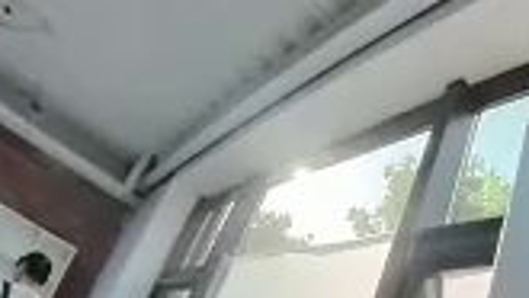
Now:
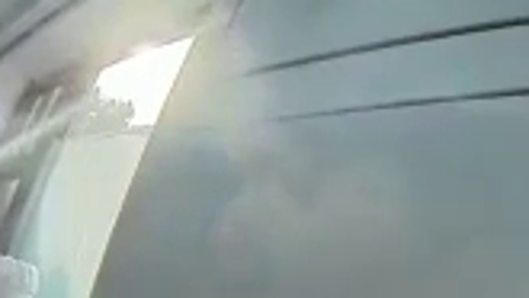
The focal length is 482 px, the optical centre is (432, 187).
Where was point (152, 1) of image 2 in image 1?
[317, 125]
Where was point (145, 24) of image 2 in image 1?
[309, 147]
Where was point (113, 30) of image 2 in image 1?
[280, 152]
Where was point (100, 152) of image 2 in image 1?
[270, 270]
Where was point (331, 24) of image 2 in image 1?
out of view
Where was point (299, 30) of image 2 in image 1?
out of view
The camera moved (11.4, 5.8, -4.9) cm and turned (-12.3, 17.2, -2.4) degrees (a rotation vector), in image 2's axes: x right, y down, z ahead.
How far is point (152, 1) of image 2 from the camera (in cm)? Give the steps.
Match in image 1: (317, 125)
Lens distortion: too large to triangulate
Depth ≈ 201.2 cm
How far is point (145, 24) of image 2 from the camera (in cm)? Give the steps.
Match in image 1: (309, 147)
Lens distortion: too large to triangulate
Depth ≈ 218.1 cm
